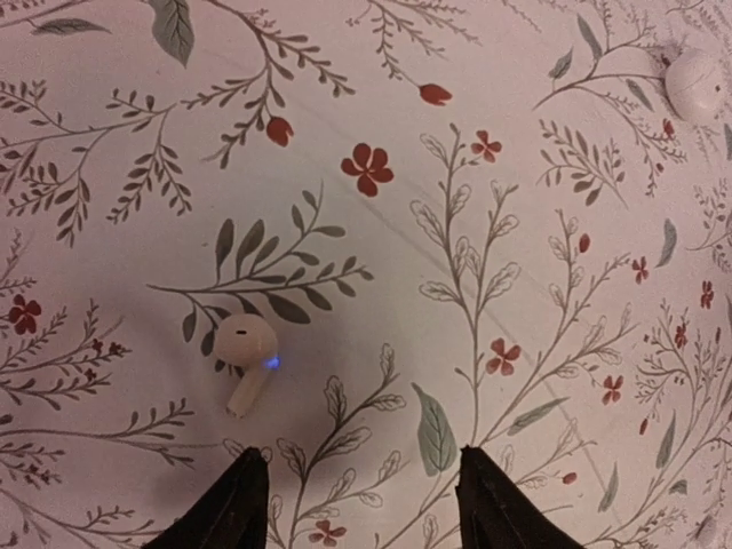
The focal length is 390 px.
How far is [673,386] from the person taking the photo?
14.9 centimetres

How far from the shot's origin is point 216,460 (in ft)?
0.35

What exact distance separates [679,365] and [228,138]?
227 mm

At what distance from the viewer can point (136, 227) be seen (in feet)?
0.35

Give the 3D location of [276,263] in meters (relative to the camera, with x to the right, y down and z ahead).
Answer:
(-0.026, -0.002, 0.116)

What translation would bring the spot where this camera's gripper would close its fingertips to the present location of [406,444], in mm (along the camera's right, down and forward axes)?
(14, 6, 27)

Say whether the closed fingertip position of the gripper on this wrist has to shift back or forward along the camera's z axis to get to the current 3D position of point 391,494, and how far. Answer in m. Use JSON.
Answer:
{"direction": "forward", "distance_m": 0.025}

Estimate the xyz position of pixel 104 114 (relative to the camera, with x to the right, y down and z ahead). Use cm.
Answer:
(-8.8, -5.3, 10.6)

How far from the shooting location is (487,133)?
0.13m

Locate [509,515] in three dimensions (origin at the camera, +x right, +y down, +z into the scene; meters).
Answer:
(0.028, 0.047, 0.061)

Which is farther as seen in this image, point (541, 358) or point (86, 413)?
point (541, 358)

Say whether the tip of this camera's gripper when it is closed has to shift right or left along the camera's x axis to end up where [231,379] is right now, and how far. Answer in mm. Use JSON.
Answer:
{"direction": "left", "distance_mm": 40}

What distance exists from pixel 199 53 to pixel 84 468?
14.9 centimetres

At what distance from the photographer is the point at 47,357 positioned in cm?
9.8

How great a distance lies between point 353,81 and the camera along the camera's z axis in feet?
0.41

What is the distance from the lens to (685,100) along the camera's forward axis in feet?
0.48

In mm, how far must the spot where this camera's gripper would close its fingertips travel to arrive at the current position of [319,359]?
36

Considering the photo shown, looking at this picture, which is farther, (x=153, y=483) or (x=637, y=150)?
(x=637, y=150)

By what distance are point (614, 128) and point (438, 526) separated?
7.29 inches

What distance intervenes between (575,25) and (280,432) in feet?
0.72

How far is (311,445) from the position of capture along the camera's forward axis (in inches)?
4.50

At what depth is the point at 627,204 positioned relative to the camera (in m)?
0.15

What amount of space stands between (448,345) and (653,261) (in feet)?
0.37

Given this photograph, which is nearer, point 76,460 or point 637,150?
point 76,460

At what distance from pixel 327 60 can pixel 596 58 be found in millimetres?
133
